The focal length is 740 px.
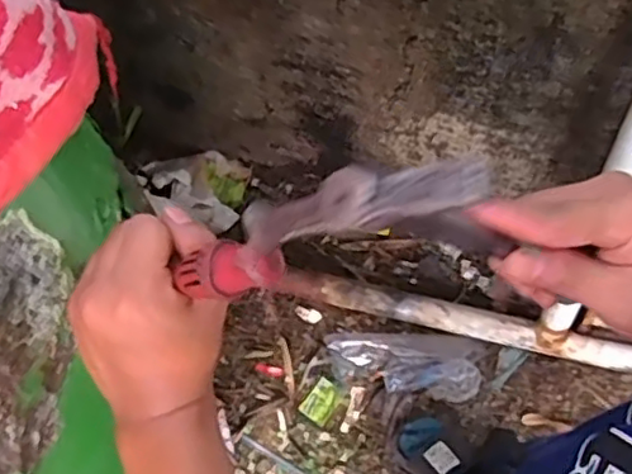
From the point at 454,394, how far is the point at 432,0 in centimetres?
72.0

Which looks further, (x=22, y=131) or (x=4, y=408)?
(x=4, y=408)

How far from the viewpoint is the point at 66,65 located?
0.410 m

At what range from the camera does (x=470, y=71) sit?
3.947 ft

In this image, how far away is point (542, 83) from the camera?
3.893ft

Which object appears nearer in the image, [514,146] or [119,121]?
[514,146]

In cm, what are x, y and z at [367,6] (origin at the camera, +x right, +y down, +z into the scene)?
(8.1, -35.9, 115.1)

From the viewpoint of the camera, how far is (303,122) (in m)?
1.446

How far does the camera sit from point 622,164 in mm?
1035

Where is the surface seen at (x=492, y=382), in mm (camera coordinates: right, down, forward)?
(333, 275, 1396)

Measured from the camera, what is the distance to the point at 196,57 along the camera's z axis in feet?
4.476

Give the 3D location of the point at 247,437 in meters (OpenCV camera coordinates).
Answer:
(-0.130, 0.381, 1.398)

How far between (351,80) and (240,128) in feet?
1.008

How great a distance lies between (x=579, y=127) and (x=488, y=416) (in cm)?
55.1

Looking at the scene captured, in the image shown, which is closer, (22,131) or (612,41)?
(22,131)

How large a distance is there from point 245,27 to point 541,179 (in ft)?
1.996

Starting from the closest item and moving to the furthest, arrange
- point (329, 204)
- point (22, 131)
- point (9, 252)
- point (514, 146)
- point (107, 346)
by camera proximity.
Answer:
point (329, 204) < point (107, 346) < point (22, 131) < point (9, 252) < point (514, 146)

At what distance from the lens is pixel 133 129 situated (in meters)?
1.595

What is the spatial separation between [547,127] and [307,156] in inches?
19.53

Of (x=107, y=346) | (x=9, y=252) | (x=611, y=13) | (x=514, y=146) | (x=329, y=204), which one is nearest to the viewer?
(x=329, y=204)

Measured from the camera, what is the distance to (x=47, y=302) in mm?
476

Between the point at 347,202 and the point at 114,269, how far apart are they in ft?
0.476

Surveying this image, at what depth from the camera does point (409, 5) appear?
3.689 feet
